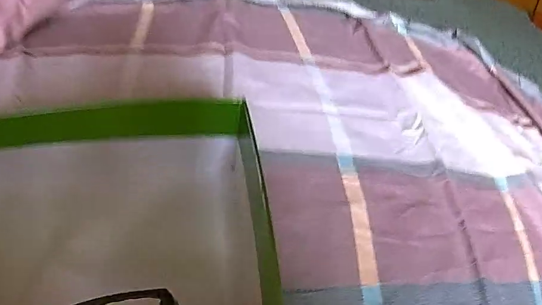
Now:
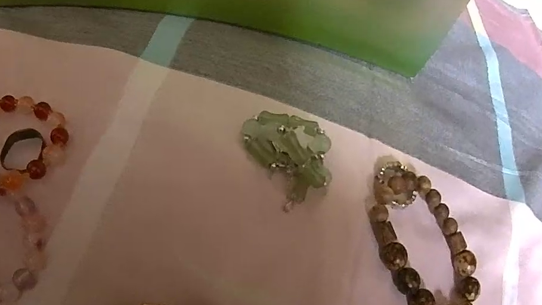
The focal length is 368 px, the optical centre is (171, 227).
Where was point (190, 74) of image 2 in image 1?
out of view
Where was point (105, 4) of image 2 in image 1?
out of view
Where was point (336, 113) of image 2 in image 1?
out of view
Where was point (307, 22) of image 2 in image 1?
out of view
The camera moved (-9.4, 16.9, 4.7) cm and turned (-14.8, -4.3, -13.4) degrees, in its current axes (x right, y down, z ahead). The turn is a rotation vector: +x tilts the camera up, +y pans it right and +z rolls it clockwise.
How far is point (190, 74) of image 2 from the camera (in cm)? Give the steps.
Same point in image 1: out of view, so can't triangulate
Depth ≈ 16.0 cm
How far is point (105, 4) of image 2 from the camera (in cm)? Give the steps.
Same point in image 1: out of view, so can't triangulate
Depth ≈ 17.2 cm
